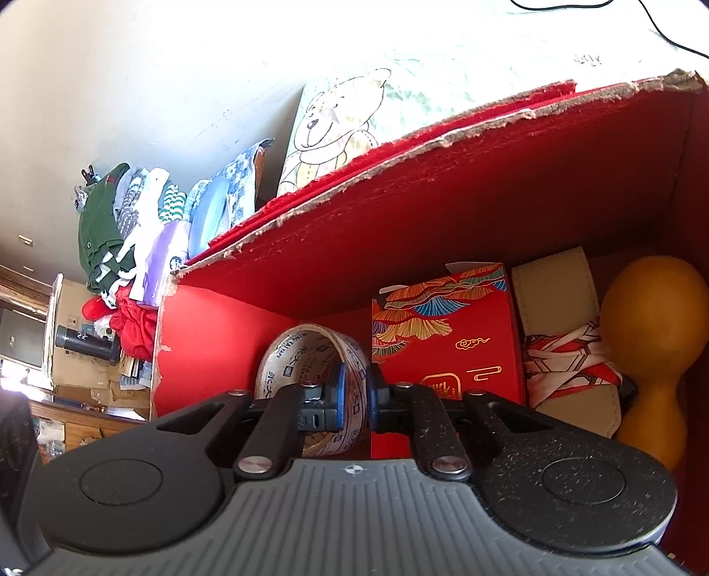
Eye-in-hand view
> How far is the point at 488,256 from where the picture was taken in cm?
Relative to the camera, the point at 488,256 sits at a depth of 16.3cm.
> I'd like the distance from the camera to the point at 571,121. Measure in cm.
The point at 571,121 appears at a camera distance of 7.7cm.
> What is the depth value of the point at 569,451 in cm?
The camera is separated from the point at 569,451 by 5.2cm.
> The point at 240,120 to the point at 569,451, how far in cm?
Measured point to point, the point at 240,120 and the point at 569,451 are 66.8cm apart.
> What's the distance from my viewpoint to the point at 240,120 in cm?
Judging by eye, the point at 240,120 is 55.2cm from the camera.
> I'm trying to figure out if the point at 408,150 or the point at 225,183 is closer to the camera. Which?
When the point at 408,150 and the point at 225,183 are compared by distance to the camera, the closer is the point at 408,150.
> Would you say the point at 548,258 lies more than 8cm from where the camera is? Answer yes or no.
yes
